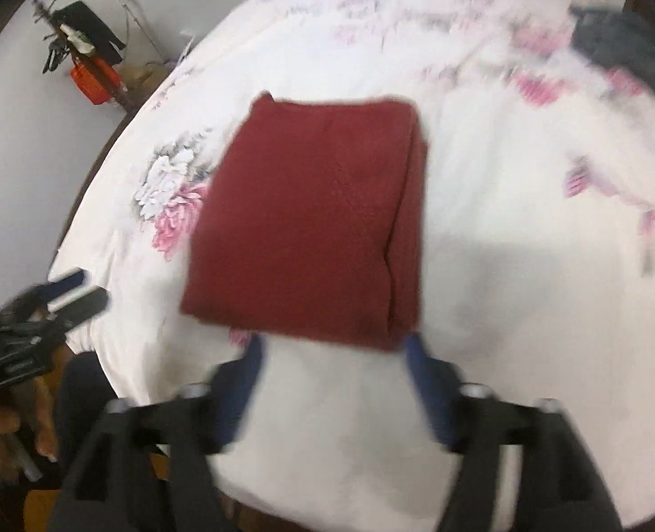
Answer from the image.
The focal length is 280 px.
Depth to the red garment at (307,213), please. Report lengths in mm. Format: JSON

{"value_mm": 244}

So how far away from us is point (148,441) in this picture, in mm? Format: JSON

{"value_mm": 50}

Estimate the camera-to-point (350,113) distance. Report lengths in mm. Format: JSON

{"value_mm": 272}

